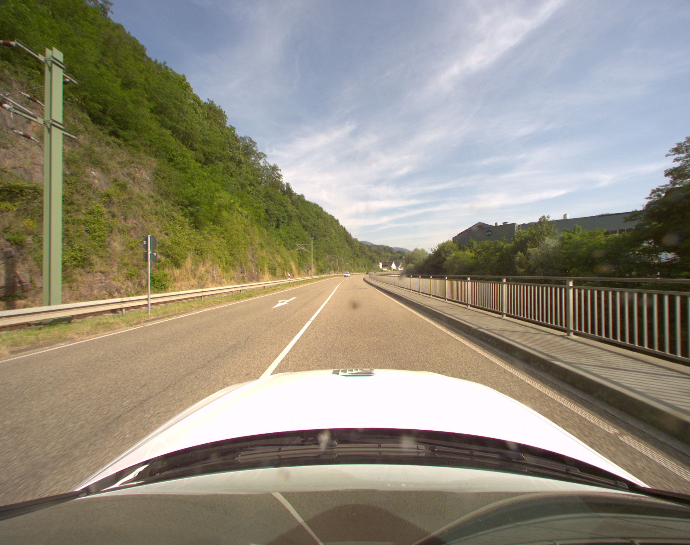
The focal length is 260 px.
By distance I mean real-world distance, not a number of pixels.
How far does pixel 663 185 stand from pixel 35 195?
50349 millimetres

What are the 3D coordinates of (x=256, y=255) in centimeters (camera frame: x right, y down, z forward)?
(-1537, -247, 4266)

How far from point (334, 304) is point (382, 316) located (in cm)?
402

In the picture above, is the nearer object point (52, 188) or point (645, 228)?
point (52, 188)

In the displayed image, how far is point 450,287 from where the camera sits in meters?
11.5

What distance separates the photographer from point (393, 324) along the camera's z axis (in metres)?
7.48

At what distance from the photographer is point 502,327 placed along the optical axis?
6.10 m

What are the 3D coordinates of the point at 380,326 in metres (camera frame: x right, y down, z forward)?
(0.85, 1.53, 7.18)

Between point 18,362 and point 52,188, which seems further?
point 52,188

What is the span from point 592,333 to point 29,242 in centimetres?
2038

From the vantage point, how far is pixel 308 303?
12.7 metres

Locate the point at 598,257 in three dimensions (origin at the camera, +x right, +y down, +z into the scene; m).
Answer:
(28.64, -1.46, 29.69)

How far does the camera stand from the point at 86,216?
1493 cm

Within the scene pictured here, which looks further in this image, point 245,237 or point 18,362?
point 245,237

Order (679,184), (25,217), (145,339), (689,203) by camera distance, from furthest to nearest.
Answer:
(679,184)
(689,203)
(25,217)
(145,339)

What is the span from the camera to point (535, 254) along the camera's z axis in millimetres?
34169

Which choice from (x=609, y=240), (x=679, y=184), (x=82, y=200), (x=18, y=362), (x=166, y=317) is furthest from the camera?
(x=609, y=240)

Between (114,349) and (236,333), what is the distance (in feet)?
7.60

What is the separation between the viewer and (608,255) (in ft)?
96.4

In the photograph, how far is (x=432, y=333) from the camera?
6.29 metres

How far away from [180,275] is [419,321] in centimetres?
2214

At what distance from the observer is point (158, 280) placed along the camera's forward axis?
1998 centimetres

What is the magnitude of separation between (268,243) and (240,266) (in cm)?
2156
